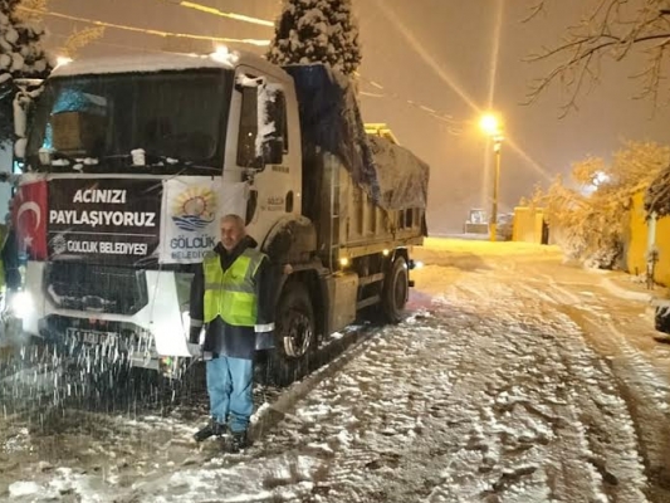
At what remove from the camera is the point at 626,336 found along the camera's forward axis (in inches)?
417

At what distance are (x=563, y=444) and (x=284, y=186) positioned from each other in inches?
140

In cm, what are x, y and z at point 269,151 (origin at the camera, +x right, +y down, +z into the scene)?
(-60, -91, 618)

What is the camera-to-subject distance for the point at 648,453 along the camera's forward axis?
223 inches

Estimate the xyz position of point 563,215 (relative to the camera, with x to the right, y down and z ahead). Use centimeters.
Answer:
(749, -117, 2263)

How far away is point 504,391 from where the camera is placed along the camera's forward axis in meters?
7.25

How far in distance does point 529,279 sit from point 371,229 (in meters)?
9.48

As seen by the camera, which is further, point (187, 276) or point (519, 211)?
point (519, 211)

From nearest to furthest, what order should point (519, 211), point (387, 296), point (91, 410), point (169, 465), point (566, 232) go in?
1. point (169, 465)
2. point (91, 410)
3. point (387, 296)
4. point (566, 232)
5. point (519, 211)

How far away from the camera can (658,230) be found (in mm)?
16307

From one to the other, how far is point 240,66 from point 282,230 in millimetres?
1613

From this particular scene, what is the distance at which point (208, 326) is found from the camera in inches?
216

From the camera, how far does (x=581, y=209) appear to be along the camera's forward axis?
858 inches

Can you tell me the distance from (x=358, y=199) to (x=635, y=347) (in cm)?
447

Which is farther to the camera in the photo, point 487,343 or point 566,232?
point 566,232

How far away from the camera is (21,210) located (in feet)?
20.9

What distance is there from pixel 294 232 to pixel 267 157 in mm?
997

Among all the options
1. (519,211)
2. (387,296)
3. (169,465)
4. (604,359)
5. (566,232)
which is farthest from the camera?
(519,211)

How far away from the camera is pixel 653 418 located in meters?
6.61

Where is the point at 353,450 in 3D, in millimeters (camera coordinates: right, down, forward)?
(150, 1599, 5465)

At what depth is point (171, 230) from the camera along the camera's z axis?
19.1ft

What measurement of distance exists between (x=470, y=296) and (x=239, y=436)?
9.87 meters

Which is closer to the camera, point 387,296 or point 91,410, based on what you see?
point 91,410
